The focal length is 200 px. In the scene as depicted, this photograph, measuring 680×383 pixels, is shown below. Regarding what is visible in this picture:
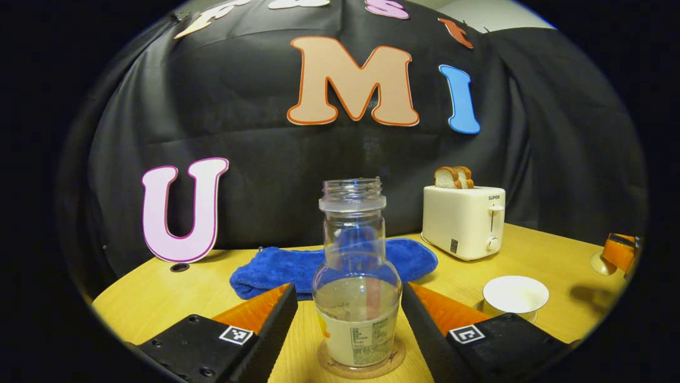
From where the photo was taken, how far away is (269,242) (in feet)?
1.716

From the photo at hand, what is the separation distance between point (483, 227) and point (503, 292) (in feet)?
0.717

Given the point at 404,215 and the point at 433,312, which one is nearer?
the point at 433,312

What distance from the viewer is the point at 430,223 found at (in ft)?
1.624

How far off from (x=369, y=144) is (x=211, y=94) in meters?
0.474

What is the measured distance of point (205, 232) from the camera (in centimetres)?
40.7

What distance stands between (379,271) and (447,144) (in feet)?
1.984

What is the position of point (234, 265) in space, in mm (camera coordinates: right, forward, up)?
(-251, 396, -194)

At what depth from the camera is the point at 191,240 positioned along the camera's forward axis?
38.9cm

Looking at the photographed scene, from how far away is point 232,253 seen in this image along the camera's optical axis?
470 mm

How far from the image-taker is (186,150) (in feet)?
1.407

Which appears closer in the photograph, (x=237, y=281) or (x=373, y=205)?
(x=373, y=205)

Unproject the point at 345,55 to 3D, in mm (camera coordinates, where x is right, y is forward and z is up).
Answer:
(7, 424, 419)

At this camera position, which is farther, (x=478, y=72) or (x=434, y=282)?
(x=478, y=72)

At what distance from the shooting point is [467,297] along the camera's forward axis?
0.724 ft

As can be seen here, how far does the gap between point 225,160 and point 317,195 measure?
271 mm

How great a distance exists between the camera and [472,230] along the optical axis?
0.342 meters
